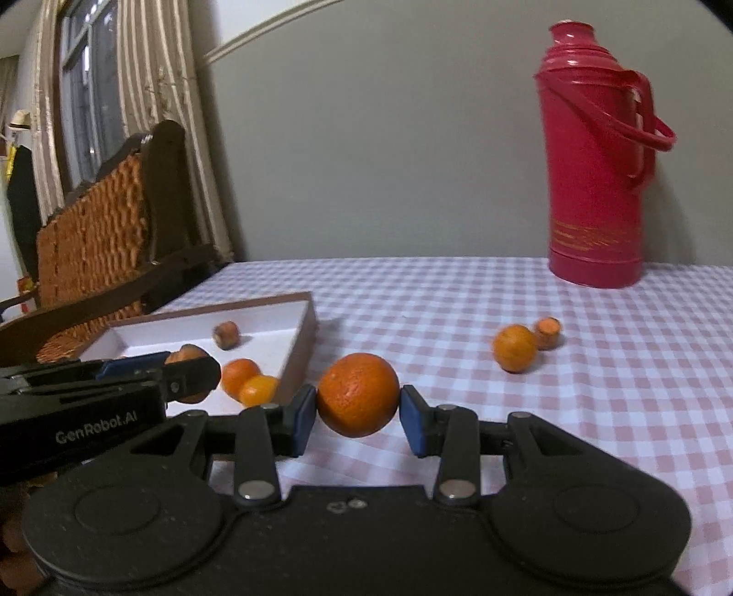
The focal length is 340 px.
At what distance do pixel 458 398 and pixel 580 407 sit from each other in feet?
0.319

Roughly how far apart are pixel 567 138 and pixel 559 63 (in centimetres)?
10.3

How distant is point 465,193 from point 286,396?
45.9cm

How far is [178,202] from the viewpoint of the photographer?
70.8cm

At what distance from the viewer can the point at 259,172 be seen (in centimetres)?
70.4

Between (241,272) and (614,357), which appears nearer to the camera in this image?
(614,357)

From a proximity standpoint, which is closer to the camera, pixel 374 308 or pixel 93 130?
pixel 374 308

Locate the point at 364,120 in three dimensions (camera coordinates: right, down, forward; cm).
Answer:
(1.1, -34.8, 55.6)

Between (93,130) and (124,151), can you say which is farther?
(93,130)

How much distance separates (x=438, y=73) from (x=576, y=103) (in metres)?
0.273

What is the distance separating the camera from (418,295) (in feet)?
1.448

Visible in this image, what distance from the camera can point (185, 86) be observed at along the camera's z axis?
617 mm

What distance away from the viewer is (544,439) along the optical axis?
7.7 cm

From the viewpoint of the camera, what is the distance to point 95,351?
1.225ft

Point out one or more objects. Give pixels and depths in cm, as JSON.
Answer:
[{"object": "loose orange", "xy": [514, 347], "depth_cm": 24.7}, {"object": "red flask", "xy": [596, 156], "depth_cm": 30.4}, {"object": "bruised fruit", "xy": [188, 354], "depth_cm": 17.3}, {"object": "wicker chair", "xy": [92, 243], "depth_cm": 81.2}]

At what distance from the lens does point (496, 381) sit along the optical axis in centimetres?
25.9

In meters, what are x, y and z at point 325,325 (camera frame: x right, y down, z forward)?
(-0.039, 0.018, 0.406)

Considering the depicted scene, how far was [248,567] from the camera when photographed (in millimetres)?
37
